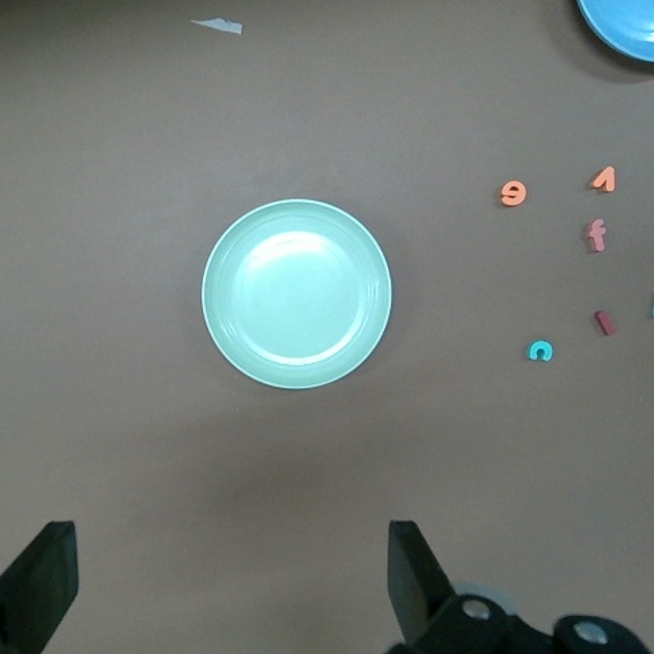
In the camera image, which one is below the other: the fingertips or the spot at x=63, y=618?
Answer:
The spot at x=63, y=618
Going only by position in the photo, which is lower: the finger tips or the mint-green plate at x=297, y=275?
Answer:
The finger tips
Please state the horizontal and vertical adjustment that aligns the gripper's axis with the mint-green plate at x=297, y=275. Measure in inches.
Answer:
Right: 1.7 inches, up: 3.4 inches
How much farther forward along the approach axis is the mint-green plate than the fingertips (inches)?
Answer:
16.2 inches
